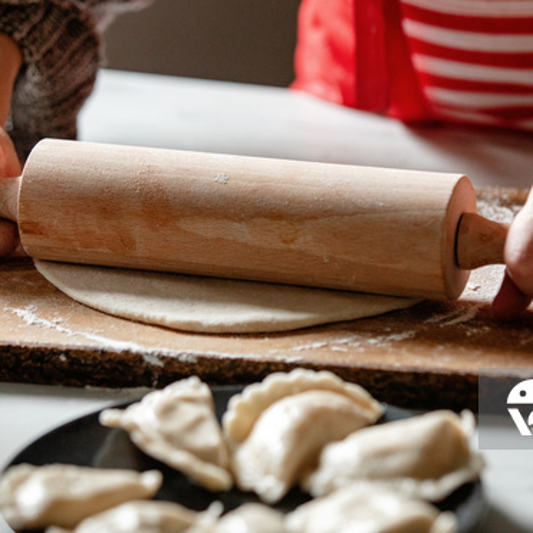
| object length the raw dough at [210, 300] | 0.212 m |
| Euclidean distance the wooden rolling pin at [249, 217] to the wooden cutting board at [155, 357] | 0.106 m |
